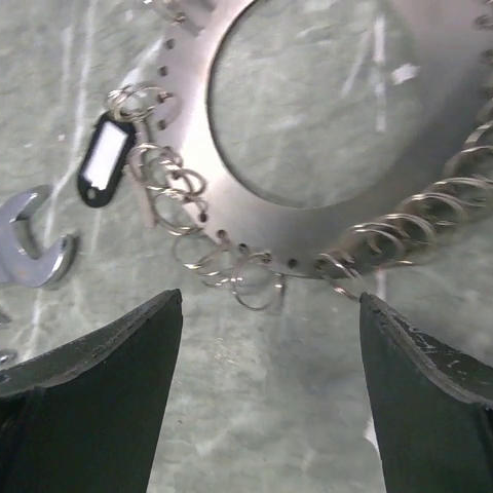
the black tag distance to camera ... 20.5 cm
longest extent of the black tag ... 4.3 cm
